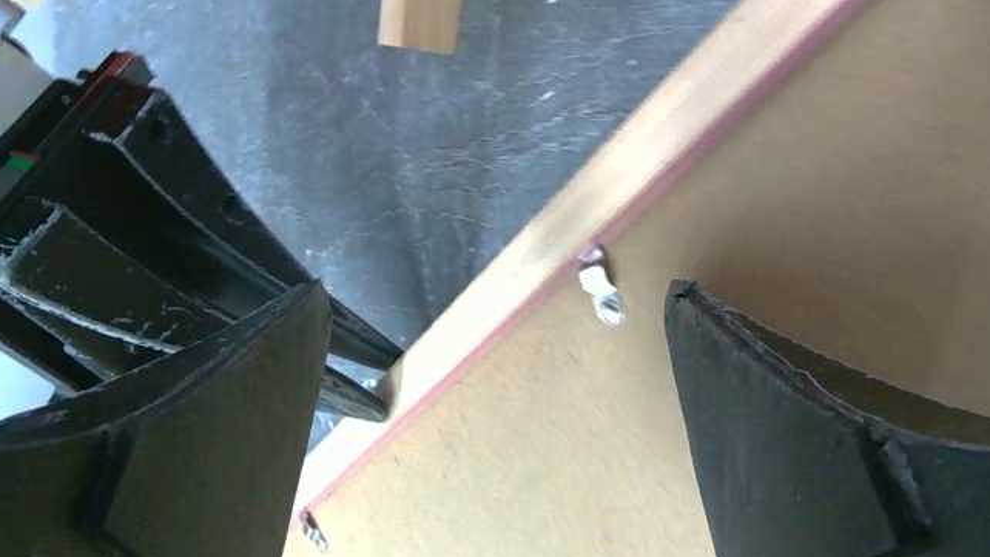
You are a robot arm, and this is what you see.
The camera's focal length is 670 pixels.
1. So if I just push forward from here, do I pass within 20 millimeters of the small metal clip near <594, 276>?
No.
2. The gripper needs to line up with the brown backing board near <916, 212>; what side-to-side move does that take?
Right: 82 millimeters.
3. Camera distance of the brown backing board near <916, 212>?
129 millimeters.
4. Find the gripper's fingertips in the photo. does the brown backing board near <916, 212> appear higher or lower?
Higher.
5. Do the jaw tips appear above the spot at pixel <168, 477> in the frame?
Yes.
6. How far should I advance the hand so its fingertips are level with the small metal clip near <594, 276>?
18 millimeters.
